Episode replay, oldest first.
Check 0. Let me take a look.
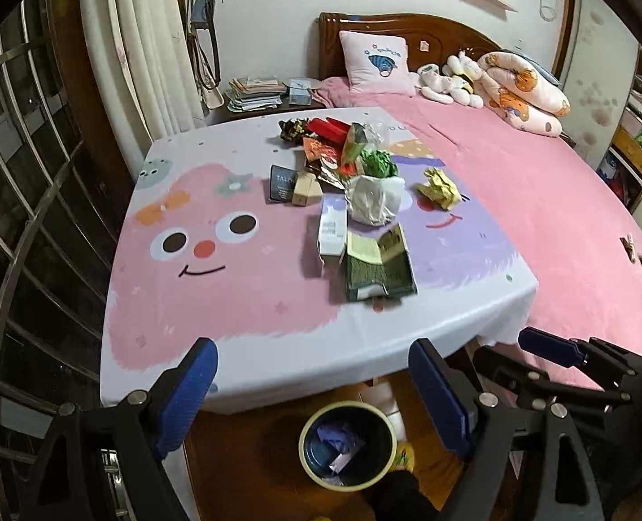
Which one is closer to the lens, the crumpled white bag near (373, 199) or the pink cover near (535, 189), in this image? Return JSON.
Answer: {"estimate": "crumpled white bag"}
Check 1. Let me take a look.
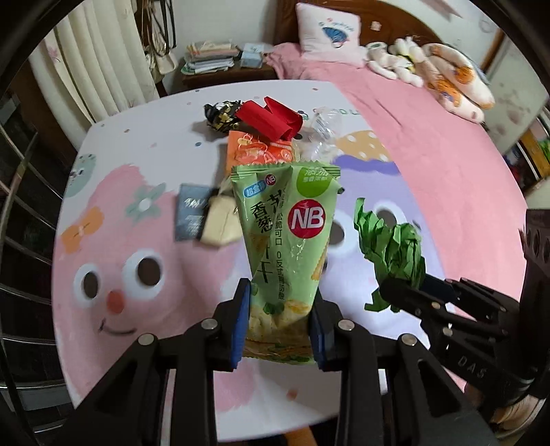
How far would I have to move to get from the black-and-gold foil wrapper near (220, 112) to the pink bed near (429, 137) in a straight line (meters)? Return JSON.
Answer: {"estimate_m": 0.851}
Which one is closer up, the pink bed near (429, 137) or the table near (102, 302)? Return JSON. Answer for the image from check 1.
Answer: {"estimate": "table"}
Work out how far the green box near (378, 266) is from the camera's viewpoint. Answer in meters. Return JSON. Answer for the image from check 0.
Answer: {"estimate_m": 0.346}
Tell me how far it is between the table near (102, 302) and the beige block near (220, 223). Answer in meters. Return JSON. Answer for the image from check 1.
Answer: {"estimate_m": 0.209}
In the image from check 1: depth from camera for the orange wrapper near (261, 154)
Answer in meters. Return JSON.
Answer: {"estimate_m": 0.287}
